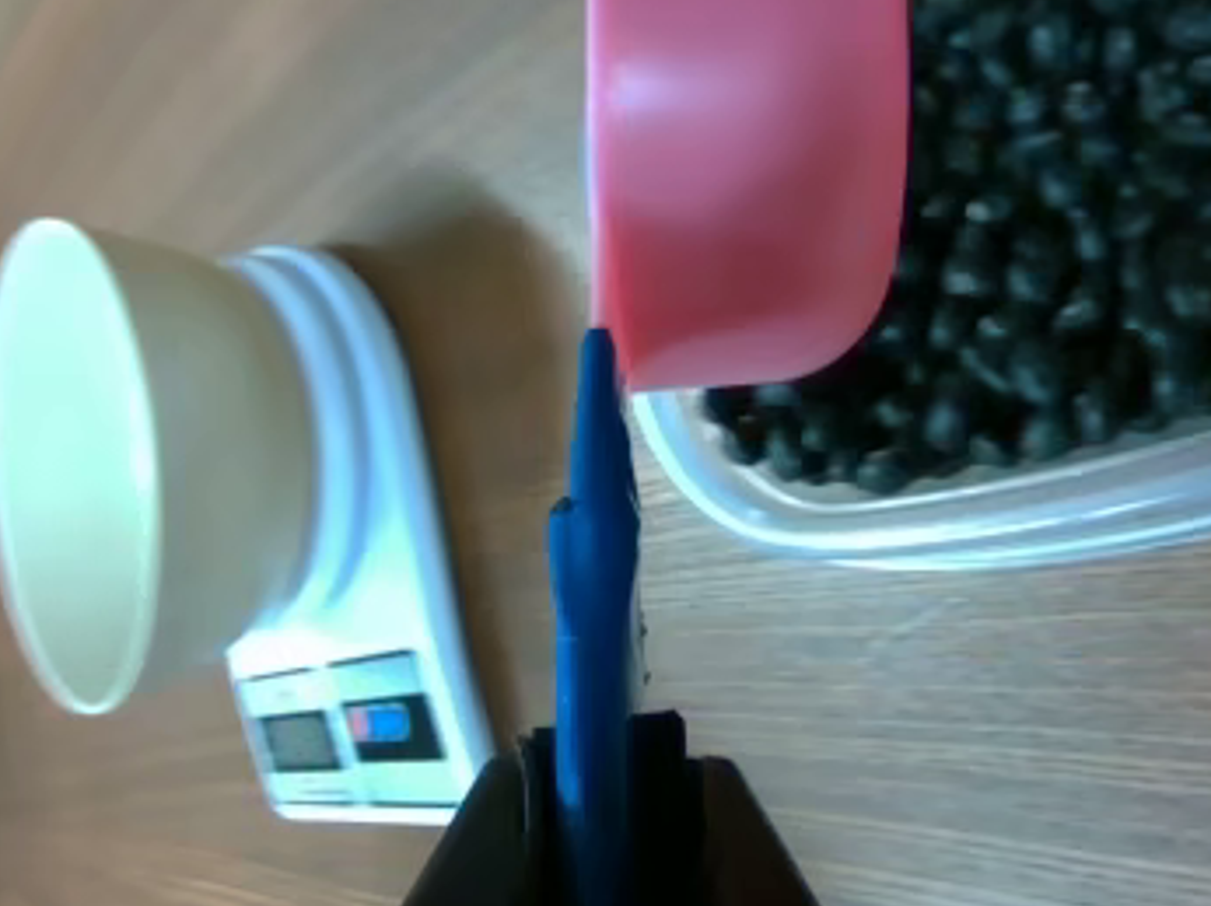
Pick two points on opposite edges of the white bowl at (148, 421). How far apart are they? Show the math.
Physical size ≈ 13.7 cm
Edges: (148, 246), (148, 687)
Apparent size = 687 - 246 = 441 px
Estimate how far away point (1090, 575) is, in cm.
23.3
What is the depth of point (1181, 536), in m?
0.154
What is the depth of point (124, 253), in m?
0.352
